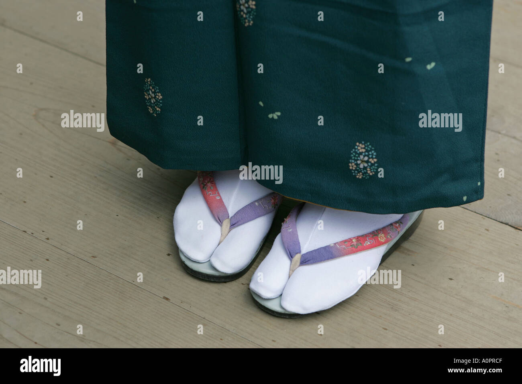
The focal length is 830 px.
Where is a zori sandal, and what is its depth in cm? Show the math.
Position in the image: (325, 258)
Edges: (253, 295), (421, 211)
Size in pixels = √((421 − 253)² + (295 − 211)²) = 188 px
Physical size ≈ 20.0 cm
Depth = focal length × physical size ÷ size in pixels = 830 × 20.0 ÷ 188 = 88.3 cm
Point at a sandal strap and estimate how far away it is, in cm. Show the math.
Position in the image: (338, 246)
Edges: (283, 244), (407, 224)
Size in pixels = √((407 − 283)² + (244 − 224)²) = 126 px
Physical size ≈ 13.5 cm
Depth = focal length × physical size ÷ size in pixels = 830 × 13.5 ÷ 126 = 88.9 cm
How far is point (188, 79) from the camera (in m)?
0.849
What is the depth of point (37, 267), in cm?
92.2
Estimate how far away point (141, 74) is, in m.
0.881
